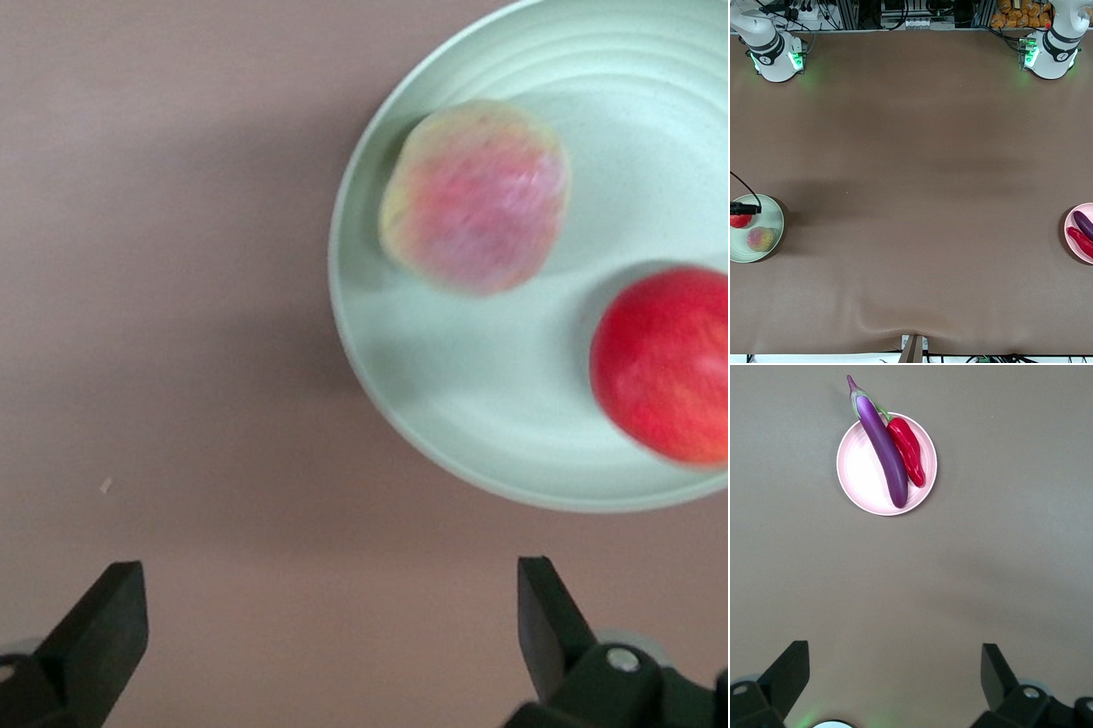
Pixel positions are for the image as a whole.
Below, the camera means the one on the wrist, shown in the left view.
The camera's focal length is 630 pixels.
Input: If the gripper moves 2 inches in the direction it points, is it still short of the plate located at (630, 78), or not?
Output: yes
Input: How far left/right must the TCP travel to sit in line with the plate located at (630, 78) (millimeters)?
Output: Seen from the wrist camera, the plate located at (630, 78) is offset from the fingertips by 116 millimeters to the right.
